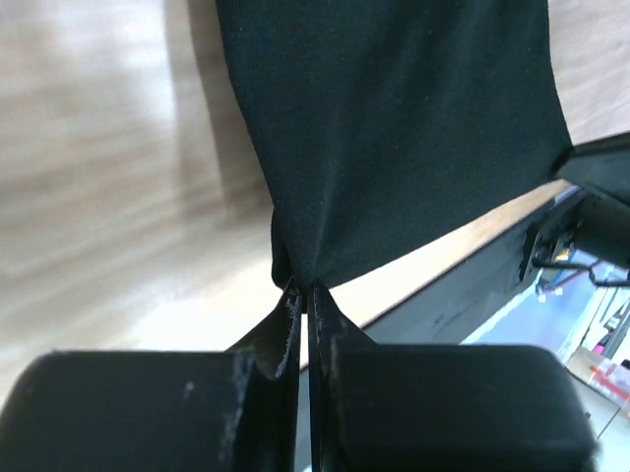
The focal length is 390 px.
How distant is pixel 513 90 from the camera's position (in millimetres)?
192

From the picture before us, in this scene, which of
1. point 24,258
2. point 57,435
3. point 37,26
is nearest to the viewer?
point 57,435

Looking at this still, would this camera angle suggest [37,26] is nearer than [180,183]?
Yes

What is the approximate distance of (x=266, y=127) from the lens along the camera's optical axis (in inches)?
5.48

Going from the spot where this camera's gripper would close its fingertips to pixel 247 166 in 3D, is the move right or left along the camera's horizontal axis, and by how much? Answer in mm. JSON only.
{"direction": "left", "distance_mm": 23}

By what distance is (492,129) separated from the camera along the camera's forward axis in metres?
0.193

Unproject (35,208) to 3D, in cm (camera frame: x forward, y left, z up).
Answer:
(11.2, 8.2, 0.9)

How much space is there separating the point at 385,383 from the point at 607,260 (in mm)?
450

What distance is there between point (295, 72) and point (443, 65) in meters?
0.072

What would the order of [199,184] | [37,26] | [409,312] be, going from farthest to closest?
[409,312] > [199,184] > [37,26]

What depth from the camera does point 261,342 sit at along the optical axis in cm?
8.5

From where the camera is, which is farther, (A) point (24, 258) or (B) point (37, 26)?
(A) point (24, 258)

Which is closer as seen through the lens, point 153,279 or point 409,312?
point 153,279

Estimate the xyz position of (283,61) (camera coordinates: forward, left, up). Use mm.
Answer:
(135, 11, 62)

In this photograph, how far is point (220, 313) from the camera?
17.4 centimetres

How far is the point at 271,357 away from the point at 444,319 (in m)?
0.280

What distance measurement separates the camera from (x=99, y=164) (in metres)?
0.117

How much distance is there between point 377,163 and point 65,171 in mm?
114

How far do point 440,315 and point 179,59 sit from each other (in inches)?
10.74

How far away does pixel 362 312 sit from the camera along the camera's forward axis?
247 mm

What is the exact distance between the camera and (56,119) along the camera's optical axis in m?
0.106

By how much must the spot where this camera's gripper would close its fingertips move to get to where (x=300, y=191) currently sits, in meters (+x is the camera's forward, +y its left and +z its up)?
(-0.003, 0.002, 0.036)

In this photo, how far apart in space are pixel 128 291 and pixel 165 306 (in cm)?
1.7

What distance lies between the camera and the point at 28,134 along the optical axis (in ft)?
0.339

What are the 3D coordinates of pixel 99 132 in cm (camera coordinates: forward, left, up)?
(11.3, 6.4, 3.1)

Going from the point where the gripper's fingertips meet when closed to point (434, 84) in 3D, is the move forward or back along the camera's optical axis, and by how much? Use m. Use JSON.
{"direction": "forward", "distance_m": 0.020}

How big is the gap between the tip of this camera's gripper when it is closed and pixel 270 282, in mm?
40
